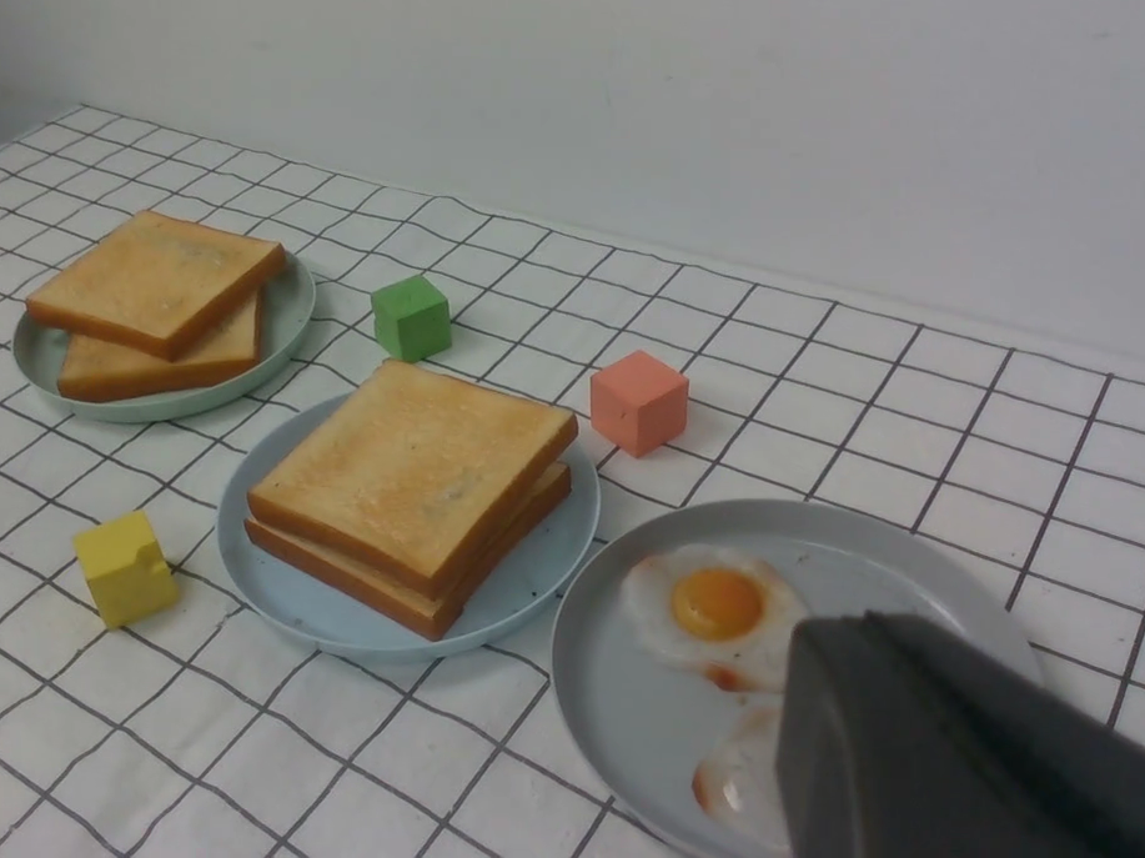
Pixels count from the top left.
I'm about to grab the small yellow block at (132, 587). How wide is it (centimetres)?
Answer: 3.6
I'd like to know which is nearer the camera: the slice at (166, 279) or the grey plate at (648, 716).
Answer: grey plate
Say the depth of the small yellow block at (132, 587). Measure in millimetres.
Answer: 521
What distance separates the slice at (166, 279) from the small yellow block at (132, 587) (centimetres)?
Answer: 24.5
